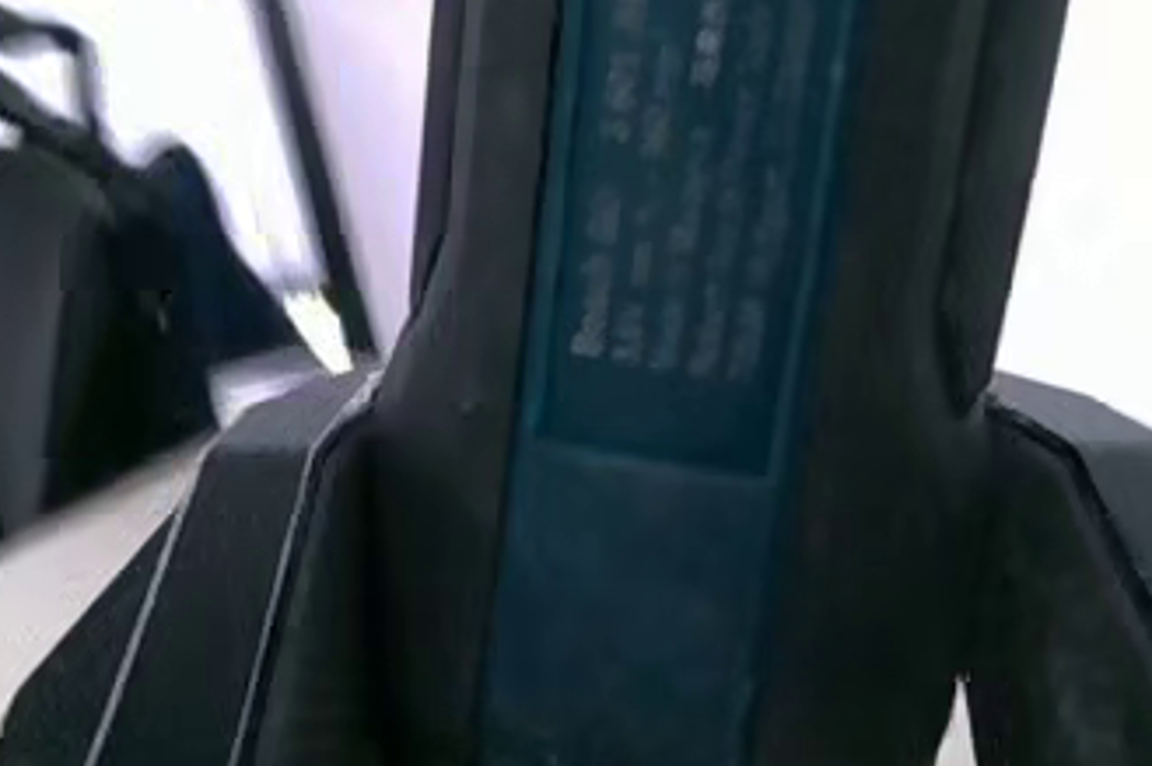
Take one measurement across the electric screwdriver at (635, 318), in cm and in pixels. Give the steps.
Real size ≈ 3.1 cm
Edge pixels: (419, 293), (989, 360)
Apparent size = sqrt((989 - 419)^2 + (360 - 293)^2) = 574 px
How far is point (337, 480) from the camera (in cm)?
7.6
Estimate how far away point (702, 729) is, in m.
0.076
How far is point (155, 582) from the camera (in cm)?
6.9
